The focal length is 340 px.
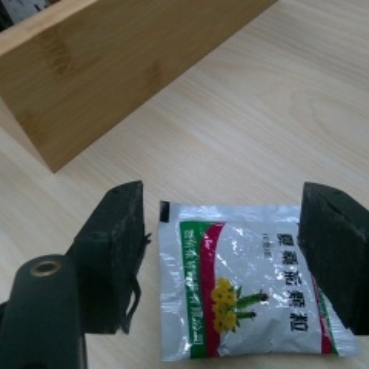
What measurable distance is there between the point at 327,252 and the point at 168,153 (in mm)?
124

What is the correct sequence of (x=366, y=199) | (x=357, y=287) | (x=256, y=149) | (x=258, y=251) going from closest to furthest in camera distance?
(x=357, y=287)
(x=258, y=251)
(x=366, y=199)
(x=256, y=149)

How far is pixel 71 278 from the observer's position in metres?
0.064

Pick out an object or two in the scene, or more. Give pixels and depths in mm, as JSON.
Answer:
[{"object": "sachet", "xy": [245, 283], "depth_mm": 137}]

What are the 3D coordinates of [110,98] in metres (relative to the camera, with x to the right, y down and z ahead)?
(-0.042, -0.048, 0.190)

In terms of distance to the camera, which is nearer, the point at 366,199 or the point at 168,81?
the point at 366,199

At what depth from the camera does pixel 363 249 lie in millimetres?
68

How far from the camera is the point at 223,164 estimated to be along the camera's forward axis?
0.188 m

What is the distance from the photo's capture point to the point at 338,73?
0.224 meters

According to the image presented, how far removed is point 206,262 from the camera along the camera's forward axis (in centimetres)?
14.4

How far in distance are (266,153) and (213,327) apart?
0.334 ft

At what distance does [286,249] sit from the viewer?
14.9 cm

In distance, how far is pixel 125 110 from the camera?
205mm

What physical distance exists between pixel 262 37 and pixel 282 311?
0.652 feet

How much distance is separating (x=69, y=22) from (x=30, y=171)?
8.7 centimetres

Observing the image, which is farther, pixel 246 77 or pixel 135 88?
pixel 246 77

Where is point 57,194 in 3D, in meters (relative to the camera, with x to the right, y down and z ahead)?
(-0.069, 0.005, 0.182)

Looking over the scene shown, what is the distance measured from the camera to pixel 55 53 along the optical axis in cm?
14.8
